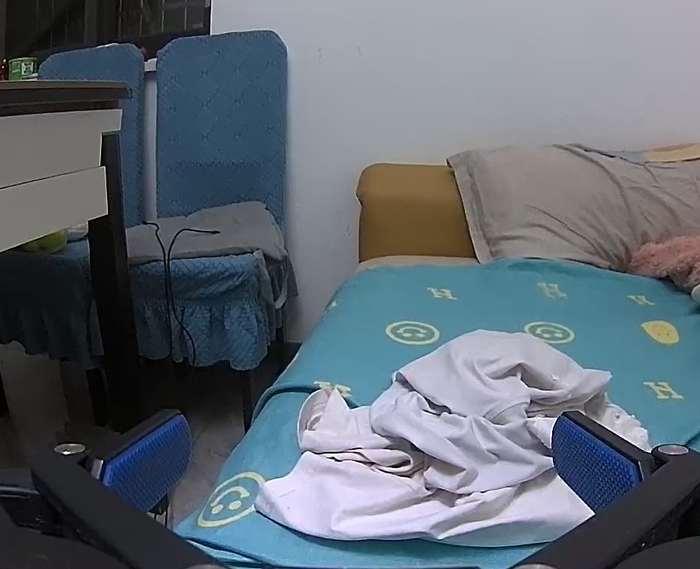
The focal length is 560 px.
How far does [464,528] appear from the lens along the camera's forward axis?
0.384m

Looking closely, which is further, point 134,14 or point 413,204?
point 134,14

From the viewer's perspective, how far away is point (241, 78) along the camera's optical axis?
4.382ft

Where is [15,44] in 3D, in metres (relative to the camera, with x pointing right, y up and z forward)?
(-1.144, 0.807, 1.532)

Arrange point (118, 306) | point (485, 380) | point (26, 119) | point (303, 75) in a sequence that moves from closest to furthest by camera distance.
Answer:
point (485, 380) < point (26, 119) < point (118, 306) < point (303, 75)

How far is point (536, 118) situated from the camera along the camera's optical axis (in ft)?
4.153

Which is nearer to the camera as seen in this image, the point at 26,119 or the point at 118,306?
the point at 26,119

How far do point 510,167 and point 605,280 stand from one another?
0.321m

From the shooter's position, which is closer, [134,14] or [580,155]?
[580,155]

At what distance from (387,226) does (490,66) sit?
47.0 centimetres

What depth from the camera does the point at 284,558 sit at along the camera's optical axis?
0.369 m

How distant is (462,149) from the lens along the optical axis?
51.89 inches

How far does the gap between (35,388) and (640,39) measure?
71.65 inches

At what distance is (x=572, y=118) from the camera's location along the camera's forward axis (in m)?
1.250

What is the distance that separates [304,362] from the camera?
72.6cm

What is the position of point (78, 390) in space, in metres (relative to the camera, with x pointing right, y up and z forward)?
(-0.722, -0.280, 1.349)

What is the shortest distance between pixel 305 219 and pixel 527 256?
60.6 centimetres

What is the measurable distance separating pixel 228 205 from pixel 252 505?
1062mm

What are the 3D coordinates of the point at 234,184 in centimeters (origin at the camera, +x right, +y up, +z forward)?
(-29.5, 25.3, 139.6)

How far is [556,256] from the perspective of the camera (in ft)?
3.489

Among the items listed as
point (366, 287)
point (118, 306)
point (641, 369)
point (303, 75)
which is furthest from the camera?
point (303, 75)

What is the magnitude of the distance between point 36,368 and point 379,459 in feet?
4.453

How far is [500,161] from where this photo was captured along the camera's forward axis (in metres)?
1.166
